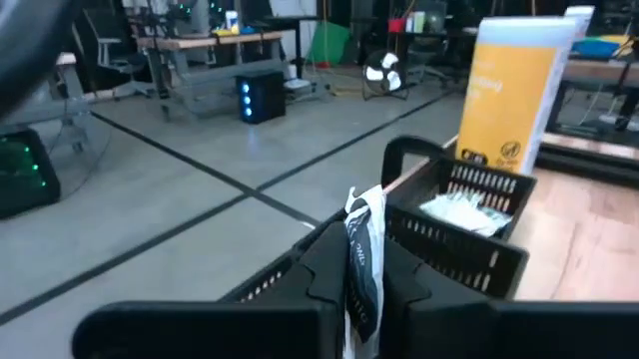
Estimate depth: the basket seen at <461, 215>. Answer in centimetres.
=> approx. 34.2 cm
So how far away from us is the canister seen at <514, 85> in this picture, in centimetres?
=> approx. 39.4 cm
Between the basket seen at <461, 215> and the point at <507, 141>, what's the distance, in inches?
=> approx. 6.1 in
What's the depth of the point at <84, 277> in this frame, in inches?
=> approx. 58.7 in
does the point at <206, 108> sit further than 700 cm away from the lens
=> nope
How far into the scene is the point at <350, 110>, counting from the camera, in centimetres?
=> approx. 383.8 cm
